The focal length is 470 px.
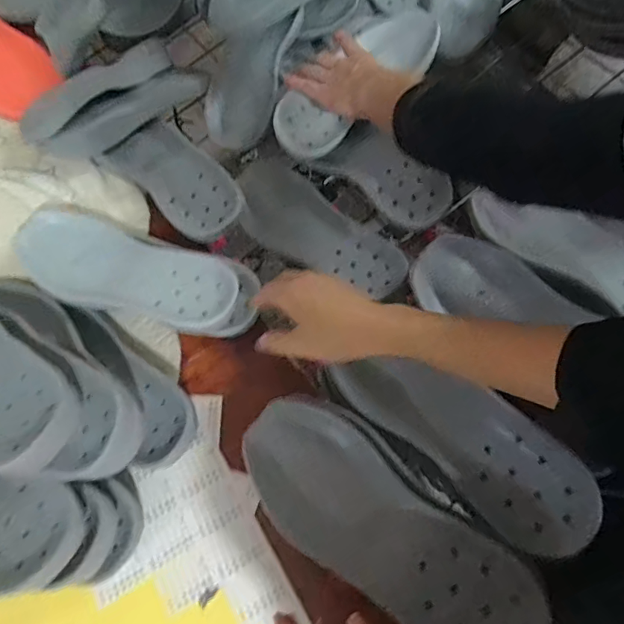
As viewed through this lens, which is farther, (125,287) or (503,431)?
(125,287)

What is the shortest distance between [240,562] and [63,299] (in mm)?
347

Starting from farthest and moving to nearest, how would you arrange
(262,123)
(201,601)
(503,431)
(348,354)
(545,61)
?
(545,61) → (262,123) → (201,601) → (503,431) → (348,354)

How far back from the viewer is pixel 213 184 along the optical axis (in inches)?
24.45

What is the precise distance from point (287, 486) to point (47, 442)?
0.22 m

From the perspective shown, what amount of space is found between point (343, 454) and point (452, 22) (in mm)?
632

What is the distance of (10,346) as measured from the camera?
1.494ft

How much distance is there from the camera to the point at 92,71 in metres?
0.67

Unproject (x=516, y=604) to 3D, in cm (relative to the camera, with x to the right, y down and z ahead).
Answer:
(16.4, 23.6, 38.1)

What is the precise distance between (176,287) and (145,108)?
11.91 inches

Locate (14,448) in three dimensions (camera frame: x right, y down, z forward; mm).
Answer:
(-250, 114, 397)

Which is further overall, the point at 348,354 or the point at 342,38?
the point at 342,38

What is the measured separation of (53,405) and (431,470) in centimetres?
34.7

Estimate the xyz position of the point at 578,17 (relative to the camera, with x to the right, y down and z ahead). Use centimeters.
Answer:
(37.2, -41.0, 65.9)

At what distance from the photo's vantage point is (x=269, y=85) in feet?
2.22

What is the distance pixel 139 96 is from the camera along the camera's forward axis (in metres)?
0.67

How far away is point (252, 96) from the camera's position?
67.6cm

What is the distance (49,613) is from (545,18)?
3.273 feet

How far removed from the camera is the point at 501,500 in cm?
43.4

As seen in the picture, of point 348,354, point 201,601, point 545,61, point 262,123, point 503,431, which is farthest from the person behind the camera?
point 545,61

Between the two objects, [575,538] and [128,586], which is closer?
[575,538]

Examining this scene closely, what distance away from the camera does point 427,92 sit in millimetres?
429

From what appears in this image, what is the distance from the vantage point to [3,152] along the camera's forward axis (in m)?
0.62
